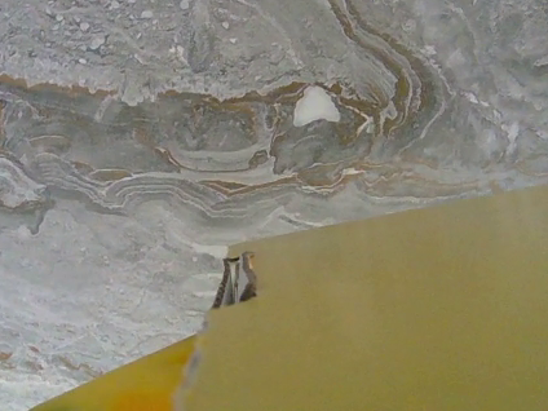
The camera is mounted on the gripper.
the point at (409, 52) depth ... 23 cm.
the point at (361, 52) → the point at (157, 56) length ... 9 cm.
sensor-to-point at (362, 51) distance ... 22 cm.
range to the point at (450, 113) ... 25 cm.
front-most of the point at (468, 65), the point at (157, 56) ... The point at (157, 56).
farther item, the point at (206, 349) vs the point at (361, 52) ... The point at (361, 52).
range the point at (409, 52) to the point at (468, 65) ... 3 cm.
the point at (450, 113) to the point at (362, 51) dist ... 6 cm.
